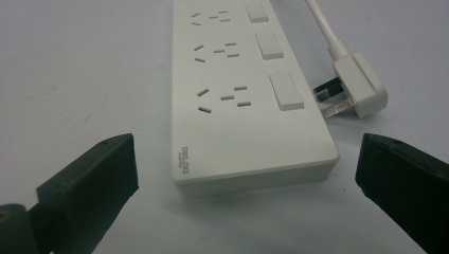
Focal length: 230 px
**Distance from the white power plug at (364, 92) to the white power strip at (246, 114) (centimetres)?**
6.8 cm.

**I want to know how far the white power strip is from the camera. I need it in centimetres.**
13.3 cm.

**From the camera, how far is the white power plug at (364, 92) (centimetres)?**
13.0 cm.

